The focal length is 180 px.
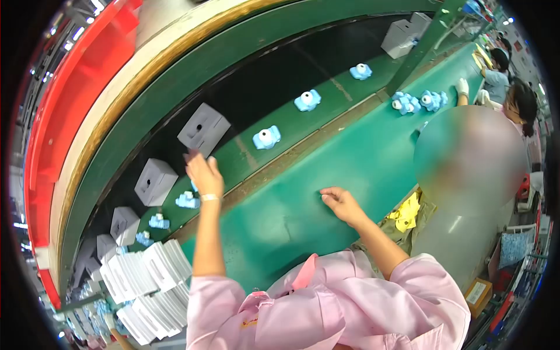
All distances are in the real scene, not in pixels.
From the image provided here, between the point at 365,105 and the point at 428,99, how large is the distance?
0.976ft

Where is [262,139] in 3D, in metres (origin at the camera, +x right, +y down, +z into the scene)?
(-0.066, -0.110, 0.540)

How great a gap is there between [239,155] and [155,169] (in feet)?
1.00

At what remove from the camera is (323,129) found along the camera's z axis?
0.56m

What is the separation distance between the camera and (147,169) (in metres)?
0.49

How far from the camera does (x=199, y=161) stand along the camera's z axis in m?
0.41

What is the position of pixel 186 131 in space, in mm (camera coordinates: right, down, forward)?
(-311, -141, 498)

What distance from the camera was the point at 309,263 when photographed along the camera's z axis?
15.91 inches

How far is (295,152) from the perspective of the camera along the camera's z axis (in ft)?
1.81

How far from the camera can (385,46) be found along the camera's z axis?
568mm

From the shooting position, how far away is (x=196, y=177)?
0.41 meters

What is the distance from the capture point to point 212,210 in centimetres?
38.6

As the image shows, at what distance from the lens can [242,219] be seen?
529 millimetres

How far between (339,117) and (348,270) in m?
0.47

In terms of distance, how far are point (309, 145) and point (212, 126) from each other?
1.012ft

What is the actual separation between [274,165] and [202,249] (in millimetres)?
325

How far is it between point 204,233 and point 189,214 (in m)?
0.26

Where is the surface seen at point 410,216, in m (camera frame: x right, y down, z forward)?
(0.638, 0.205, 0.723)
